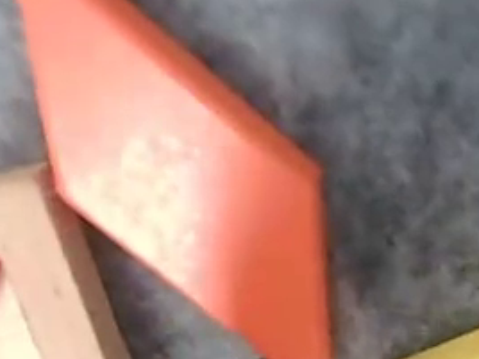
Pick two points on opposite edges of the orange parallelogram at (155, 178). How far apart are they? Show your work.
Physical span: about 2.7 cm
Opposite edges: (106, 234), (231, 92)
Span in pixels = sqrt((231 - 106)^2 + (234 - 92)^2) = 189 px
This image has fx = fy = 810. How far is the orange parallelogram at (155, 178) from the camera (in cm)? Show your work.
Depth = focal length * physical span / span in pixels = 810 * 2.7 / 189 = 11.6 cm
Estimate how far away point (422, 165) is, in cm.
11.6
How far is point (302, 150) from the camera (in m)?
0.115
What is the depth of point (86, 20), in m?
0.100
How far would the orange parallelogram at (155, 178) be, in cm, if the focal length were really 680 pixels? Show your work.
Depth = focal length * physical span / span in pixels = 680 * 2.7 / 189 = 9.7 cm
